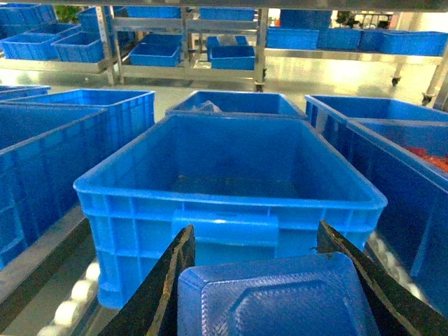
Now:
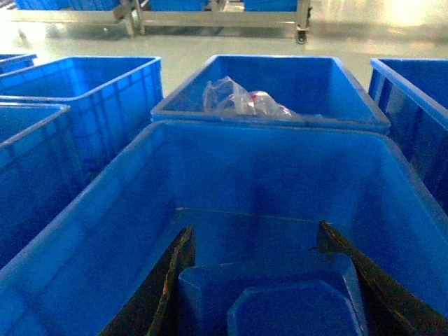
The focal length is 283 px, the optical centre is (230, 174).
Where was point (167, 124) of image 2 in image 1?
[178, 116]
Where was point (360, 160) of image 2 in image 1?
[292, 135]
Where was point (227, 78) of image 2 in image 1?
[208, 101]
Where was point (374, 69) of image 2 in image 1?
[307, 101]
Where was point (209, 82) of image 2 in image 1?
[194, 106]
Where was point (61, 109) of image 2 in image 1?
[102, 110]
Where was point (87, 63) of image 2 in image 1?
[94, 94]
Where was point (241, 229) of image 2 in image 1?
[223, 184]
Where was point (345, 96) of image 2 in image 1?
[287, 113]
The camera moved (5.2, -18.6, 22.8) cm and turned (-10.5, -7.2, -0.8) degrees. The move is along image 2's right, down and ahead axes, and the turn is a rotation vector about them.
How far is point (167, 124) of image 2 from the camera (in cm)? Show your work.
Same point in image 1: (178, 116)
Lens distortion: small
Corrected for the turn = (178, 116) rotated by (10.5, 7.2, 0.8) degrees = (214, 60)
Parallax in y = 60 - 124 = -64 px
Pixels from centre = 60 - 174 = -114 px
Depth = (focal length × move down - pixels from centre × move ahead) / parallax = (283 × (-18.6) - (-114) × 22.8) / (-64) = (-5263.8 - (-2599.2)) / (-64) = -2664.6 / (-64) = 41.6 cm
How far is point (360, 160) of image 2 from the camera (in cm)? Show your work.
Same point in image 1: (292, 135)
Lens distortion: small
Corrected for the turn = (292, 135) rotated by (10.5, 7.2, 0.8) degrees = (335, 79)
Parallax in y = 79 - 160 = -81 px
Pixels from centre = 79 - 174 = -95 px
Depth = (focal length × move down - pixels from centre × move ahead) / parallax = (283 × (-18.6) - (-95) × 22.8) / (-81) = (-5263.8 - (-2166)) / (-81) = -3097.8 / (-81) = 38.2 cm
